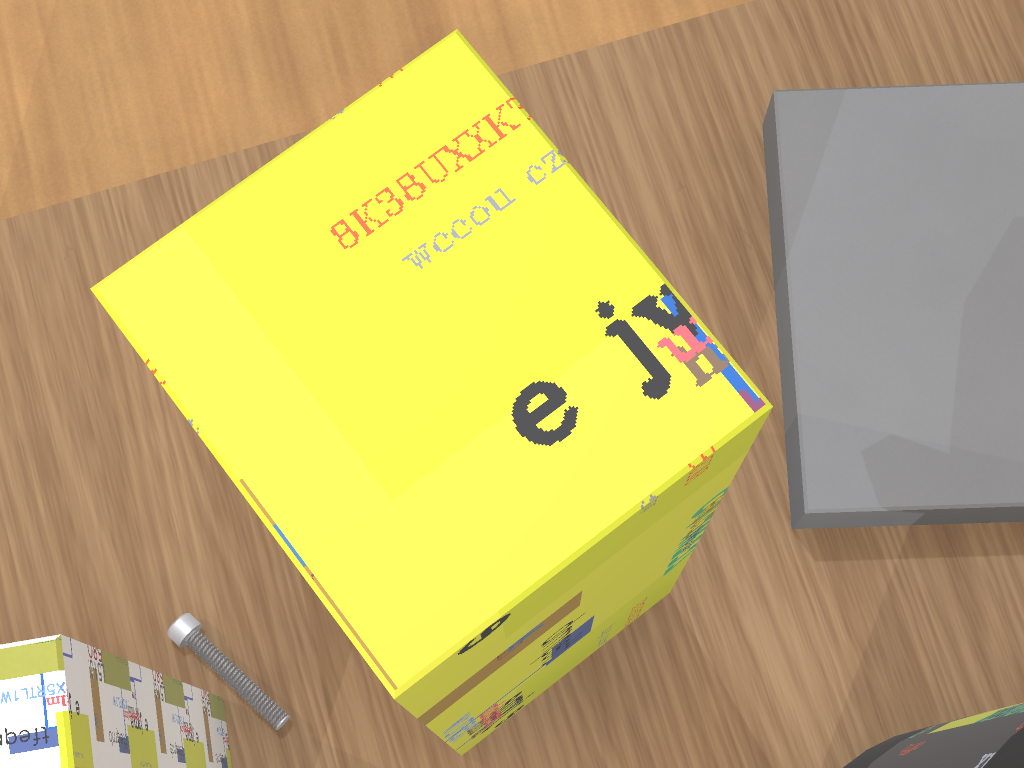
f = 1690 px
Input: What's the z-distance of the box at (x=446, y=388) from the camera? (in meters) Round it.
Output: 0.24 m
Input: What's the z-distance of the spot at pixel (x=200, y=714) from the camera? (in meters) Round it.
Output: 0.39 m
Input: What's the z-distance of the spot at pixel (x=1014, y=678) from the camera? (in meters) Round it.
Output: 0.42 m
Input: What's the z-distance of the spot at pixel (x=79, y=739) from the camera? (in meters) Round it.
Output: 0.28 m
Input: What's the z-distance of the bolt at (x=225, y=668) from the camera? (in meters) Round it.
Output: 0.42 m
